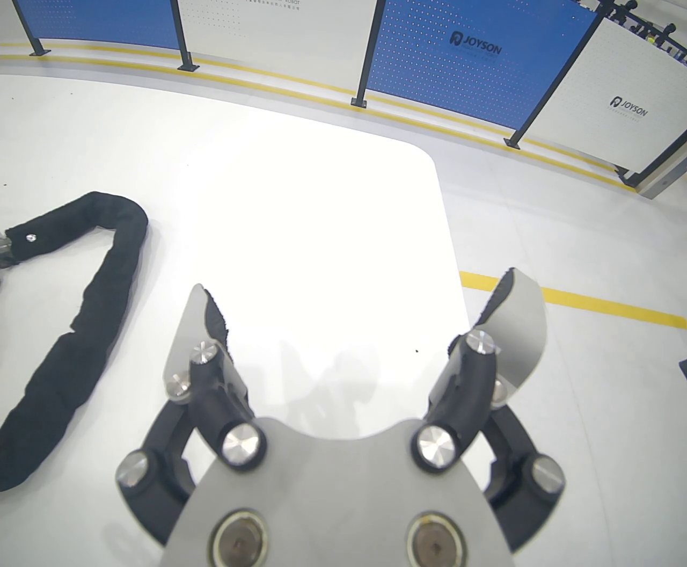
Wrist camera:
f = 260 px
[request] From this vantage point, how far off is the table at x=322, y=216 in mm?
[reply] 293 mm
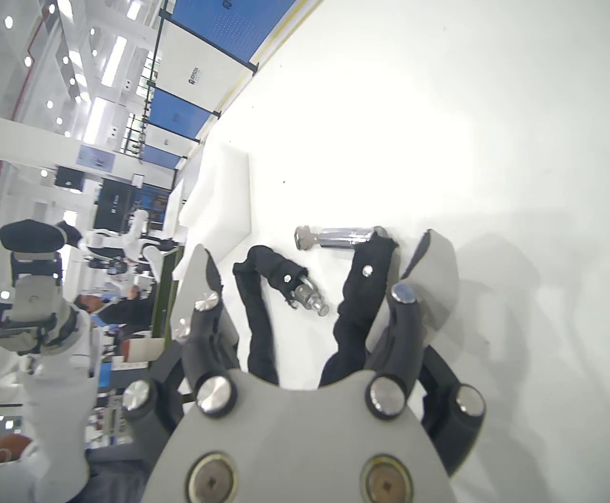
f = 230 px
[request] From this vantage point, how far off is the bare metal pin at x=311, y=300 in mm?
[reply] 189 mm
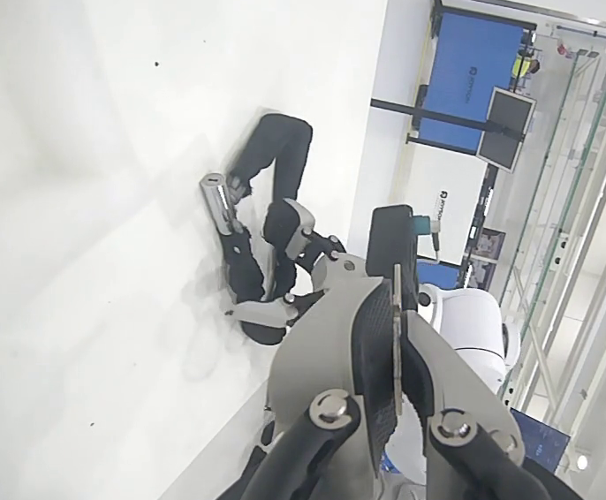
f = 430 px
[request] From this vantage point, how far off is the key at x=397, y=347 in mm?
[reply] 117 mm
